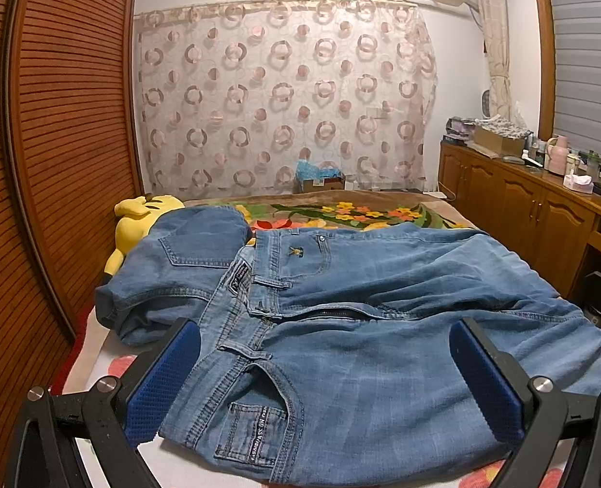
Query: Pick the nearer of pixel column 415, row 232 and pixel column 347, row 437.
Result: pixel column 347, row 437
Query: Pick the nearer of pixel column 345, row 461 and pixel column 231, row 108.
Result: pixel column 345, row 461
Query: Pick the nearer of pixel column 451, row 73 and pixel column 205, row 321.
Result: pixel column 205, row 321
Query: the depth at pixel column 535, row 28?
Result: about 109.9 cm
